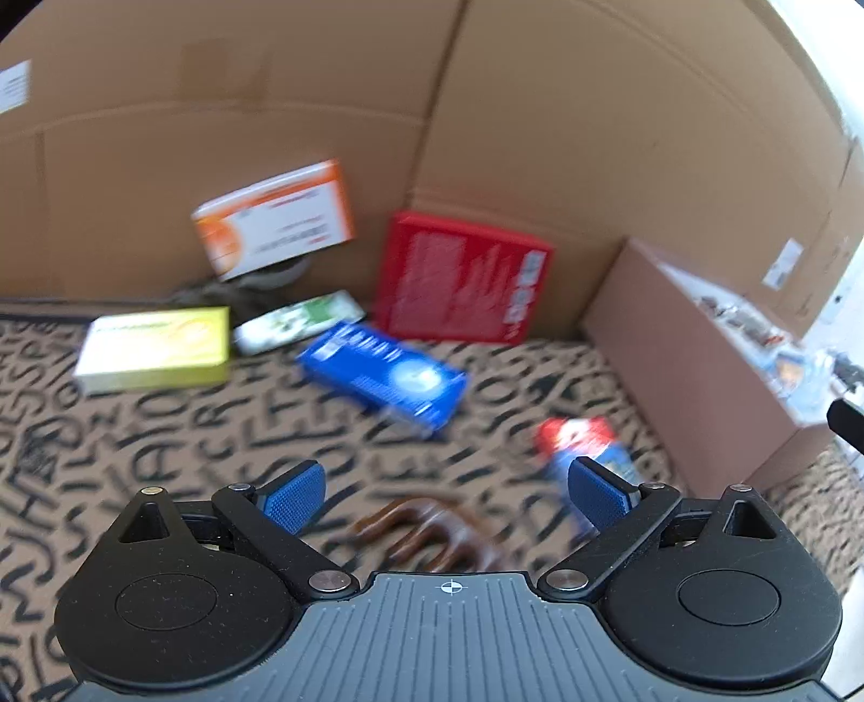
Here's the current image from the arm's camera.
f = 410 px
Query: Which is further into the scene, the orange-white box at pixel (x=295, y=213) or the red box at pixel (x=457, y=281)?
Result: The red box
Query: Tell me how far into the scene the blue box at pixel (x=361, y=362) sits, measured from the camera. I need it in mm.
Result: 273 mm
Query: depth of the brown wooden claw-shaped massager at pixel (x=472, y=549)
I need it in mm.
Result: 199 mm
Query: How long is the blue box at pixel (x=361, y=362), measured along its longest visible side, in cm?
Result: 10.9 cm
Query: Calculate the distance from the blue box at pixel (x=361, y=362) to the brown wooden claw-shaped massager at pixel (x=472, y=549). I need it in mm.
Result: 144 mm
